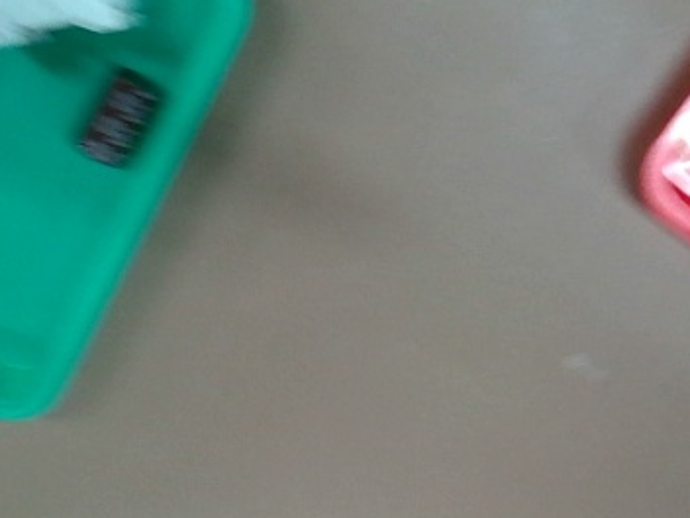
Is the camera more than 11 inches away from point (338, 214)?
Yes.
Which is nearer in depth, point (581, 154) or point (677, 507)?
Point (581, 154).
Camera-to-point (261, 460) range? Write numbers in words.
Twenty-two inches.
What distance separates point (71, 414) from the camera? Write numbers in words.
Twenty-two inches.
